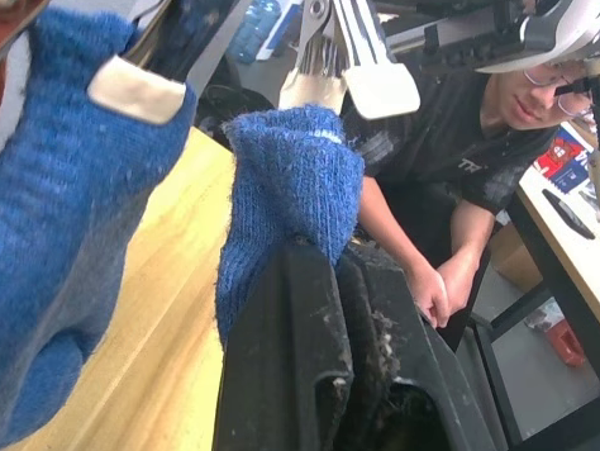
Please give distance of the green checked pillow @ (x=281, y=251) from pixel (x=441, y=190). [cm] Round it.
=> I can't tell, because I don't see any green checked pillow.
